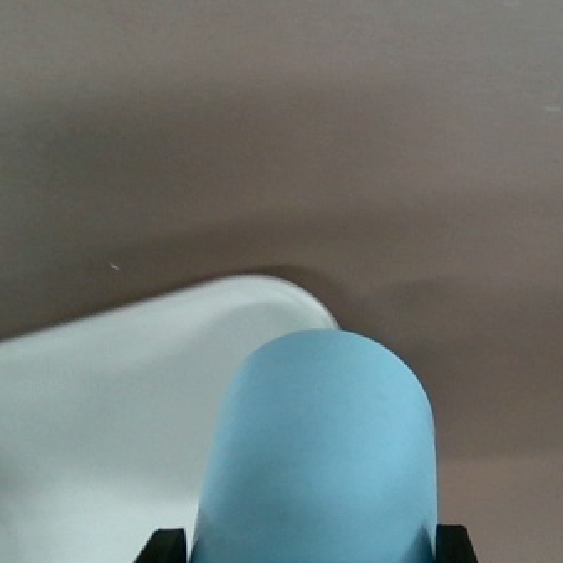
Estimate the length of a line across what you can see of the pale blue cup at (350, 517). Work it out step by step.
True size ≈ 5.6 cm
Edge pixels: (196, 517), (436, 517)
Apparent size = 436 − 196 = 240 px
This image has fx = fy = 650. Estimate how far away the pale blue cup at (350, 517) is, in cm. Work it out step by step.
Depth = focal length × true size / apparent size = 650 × 5.6 / 240 = 15.2 cm
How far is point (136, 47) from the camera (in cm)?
21.2
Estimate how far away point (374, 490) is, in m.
0.145
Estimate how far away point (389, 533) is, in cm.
13.7
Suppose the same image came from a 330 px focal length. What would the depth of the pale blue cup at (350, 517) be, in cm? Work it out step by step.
Depth = focal length × true size / apparent size = 330 × 5.6 / 240 = 7.7 cm
